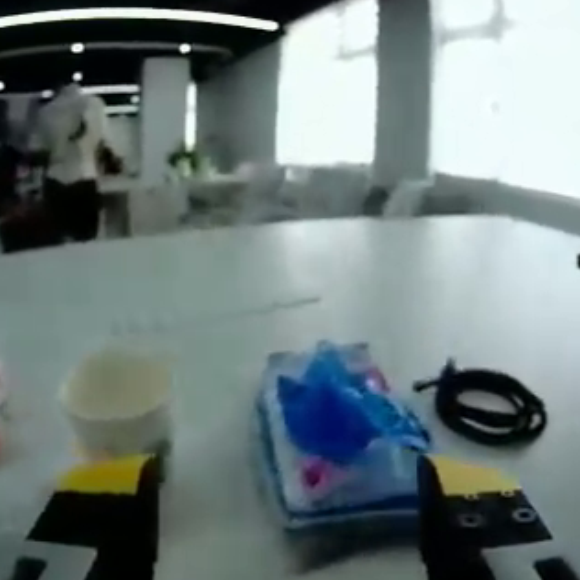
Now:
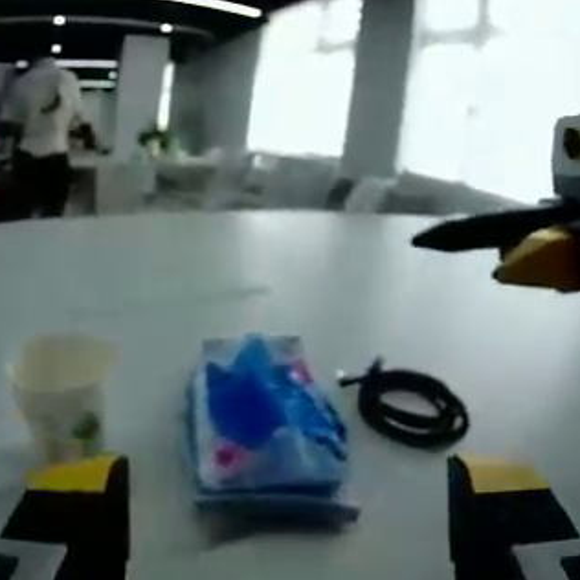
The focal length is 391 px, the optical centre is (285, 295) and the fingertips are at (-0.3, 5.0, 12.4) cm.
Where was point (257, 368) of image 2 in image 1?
[332, 378]
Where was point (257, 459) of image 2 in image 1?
[349, 475]
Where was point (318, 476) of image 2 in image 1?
[413, 485]
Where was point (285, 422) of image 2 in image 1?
[377, 433]
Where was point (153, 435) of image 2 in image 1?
[225, 458]
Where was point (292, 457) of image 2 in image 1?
[387, 470]
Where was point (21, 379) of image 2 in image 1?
[75, 406]
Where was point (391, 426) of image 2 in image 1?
[470, 427]
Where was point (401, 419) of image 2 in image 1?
[479, 419]
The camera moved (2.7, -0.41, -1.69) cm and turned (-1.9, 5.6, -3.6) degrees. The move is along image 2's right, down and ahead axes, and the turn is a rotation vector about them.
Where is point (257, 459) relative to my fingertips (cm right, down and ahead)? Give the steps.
In image 1: (349, 475)
Lens distortion: too large to triangulate
Estimated depth ≈ 22.1 cm
Right of the camera ≈ -1.7 cm
Down from the camera ≈ 9.9 cm
Offset = (right, down, depth) − fingertips = (-1.7, 9.9, 22.1) − (-0.3, 5.0, 12.4) = (-1.4, 4.9, 9.7) cm
Between the fingers? no
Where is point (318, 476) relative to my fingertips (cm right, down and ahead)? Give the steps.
In image 1: (413, 485)
Lens distortion: too large to triangulate
Estimated depth ≈ 22.8 cm
Right of the camera ≈ 2.1 cm
Down from the camera ≈ 11.4 cm
Offset = (right, down, depth) − fingertips = (2.1, 11.4, 22.8) − (-0.3, 5.0, 12.4) = (2.4, 6.4, 10.4) cm
Between the fingers? no
